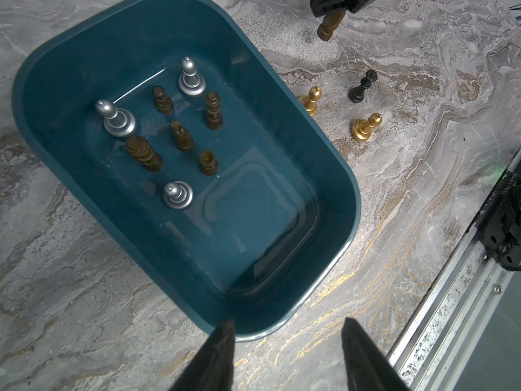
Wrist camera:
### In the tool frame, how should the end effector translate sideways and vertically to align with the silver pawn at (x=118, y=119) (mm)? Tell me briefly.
It's 146 millimeters to the left and 54 millimeters up.

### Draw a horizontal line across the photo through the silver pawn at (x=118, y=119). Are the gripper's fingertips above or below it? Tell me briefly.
The gripper's fingertips appear below the silver pawn at (x=118, y=119) in the photo.

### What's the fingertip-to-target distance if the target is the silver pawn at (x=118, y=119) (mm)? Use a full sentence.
The Euclidean distance from the gripper fingertips to the silver pawn at (x=118, y=119) is 214 millimeters.

